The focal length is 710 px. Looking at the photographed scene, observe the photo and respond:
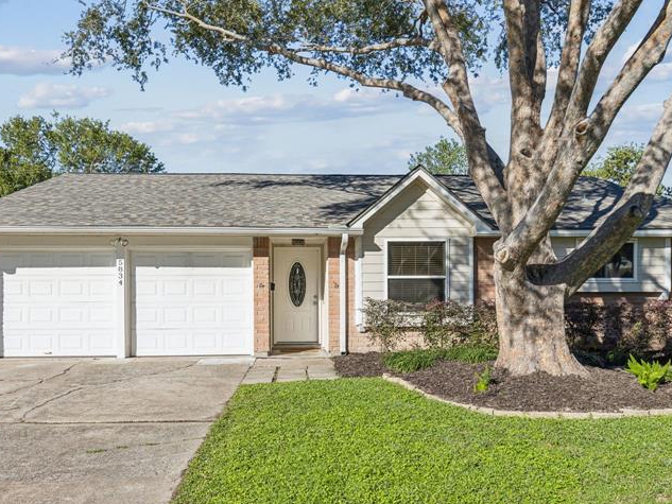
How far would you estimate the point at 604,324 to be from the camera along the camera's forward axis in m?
13.9

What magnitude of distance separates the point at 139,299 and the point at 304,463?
918cm

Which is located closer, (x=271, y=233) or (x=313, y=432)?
(x=313, y=432)

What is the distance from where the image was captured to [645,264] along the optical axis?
15300 millimetres

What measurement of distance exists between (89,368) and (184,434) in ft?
19.3

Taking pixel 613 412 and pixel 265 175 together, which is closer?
pixel 613 412

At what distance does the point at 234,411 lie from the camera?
28.6ft

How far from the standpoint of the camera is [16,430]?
8000 mm

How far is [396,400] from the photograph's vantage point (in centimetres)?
903

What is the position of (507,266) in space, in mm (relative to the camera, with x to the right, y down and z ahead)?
(2251, 190, 9494)

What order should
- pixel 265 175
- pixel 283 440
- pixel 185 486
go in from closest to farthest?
pixel 185 486 < pixel 283 440 < pixel 265 175

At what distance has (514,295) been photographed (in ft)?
32.1

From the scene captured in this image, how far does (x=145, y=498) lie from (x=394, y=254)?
957cm

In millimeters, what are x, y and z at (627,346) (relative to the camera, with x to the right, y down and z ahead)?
(5557, 1793, 13944)

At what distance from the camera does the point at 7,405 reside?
9411 mm

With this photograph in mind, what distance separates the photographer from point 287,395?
9.64m

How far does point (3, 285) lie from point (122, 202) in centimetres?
306

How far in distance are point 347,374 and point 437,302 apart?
3.01 m

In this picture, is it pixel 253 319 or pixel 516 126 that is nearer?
pixel 516 126

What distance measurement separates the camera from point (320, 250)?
52.8 feet

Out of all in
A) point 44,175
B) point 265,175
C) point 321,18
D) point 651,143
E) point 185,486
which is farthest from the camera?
point 44,175

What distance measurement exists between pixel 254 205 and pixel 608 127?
29.5 feet

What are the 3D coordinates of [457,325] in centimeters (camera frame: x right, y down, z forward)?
(232, 141, 1395)
